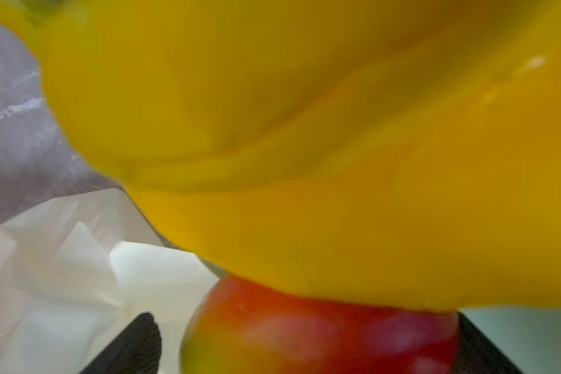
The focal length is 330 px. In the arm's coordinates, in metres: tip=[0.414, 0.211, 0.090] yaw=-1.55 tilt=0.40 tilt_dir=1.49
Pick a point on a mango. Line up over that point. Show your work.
Mango: at (314, 371)
Going straight down, the gripper lands at: (308, 332)
Error right in the image: about 0.008 m
Error up in the image: about 0.013 m (measured in the arm's xy plane; from this camera angle, the point appears below the landing spot)
Image right, in the arm's axes = (cos(yaw), sin(yaw)) = (cos(-1.55), sin(-1.55)) = (0.021, -1.000)
Image up, in the arm's axes = (-sin(yaw), cos(yaw)) = (1.000, 0.021)
Move = error right * image right + error up * image up = 0.008 * (0.021, -1.000) + 0.013 * (1.000, 0.021) = (0.013, -0.008) m
New position = tip + move = (0.414, 0.211) + (0.013, -0.008) = (0.427, 0.203) m
Distance to move = sqrt(0.013^2 + (-0.008)^2) = 0.015 m
Lined up before moving (within 0.02 m)? 0.015 < 0.02, so yes
